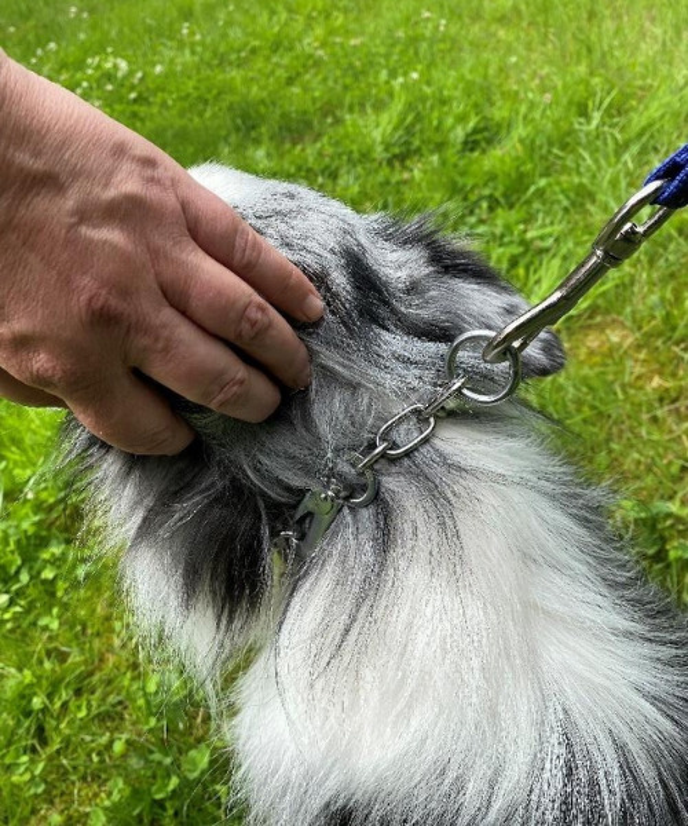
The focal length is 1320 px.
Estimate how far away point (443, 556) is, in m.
0.550
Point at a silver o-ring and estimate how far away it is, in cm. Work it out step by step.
Location: (509, 357)
Endpoints: (456, 340), (511, 394)
Span in pixels = √((511 - 456)² + (394 - 340)²) = 77 px
Actual span ≈ 3.1 cm
Depth = focal length · actual span / span in pixels = 1320 · 3.1 / 77 = 53.1 cm
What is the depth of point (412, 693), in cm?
54.2
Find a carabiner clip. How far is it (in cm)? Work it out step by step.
Location: (585, 273)
Endpoints: (489, 362), (665, 182)
Span in pixels = √((665 - 489)² + (362 - 182)²) = 252 px
Actual span ≈ 9.7 cm
Depth = focal length · actual span / span in pixels = 1320 · 9.7 / 252 = 50.8 cm
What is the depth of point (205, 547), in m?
0.601
